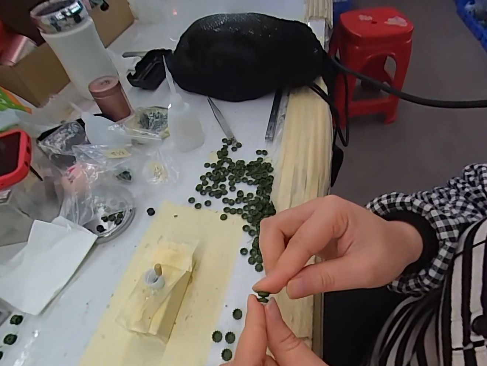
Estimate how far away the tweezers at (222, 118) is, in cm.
42.8
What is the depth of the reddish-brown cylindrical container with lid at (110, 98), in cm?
42.4
